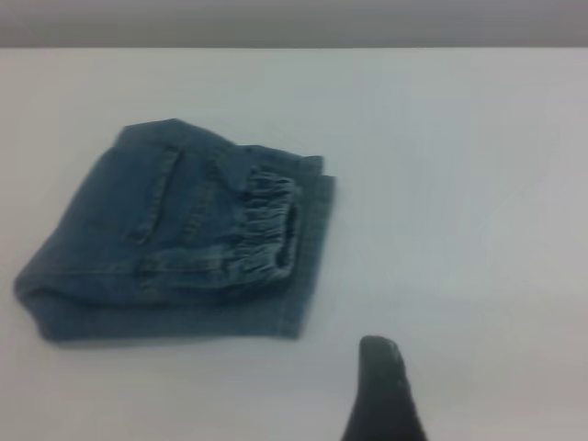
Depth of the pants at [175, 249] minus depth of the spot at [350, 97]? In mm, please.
-161

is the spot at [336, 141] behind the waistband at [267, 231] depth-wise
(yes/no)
yes

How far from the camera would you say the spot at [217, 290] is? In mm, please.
471

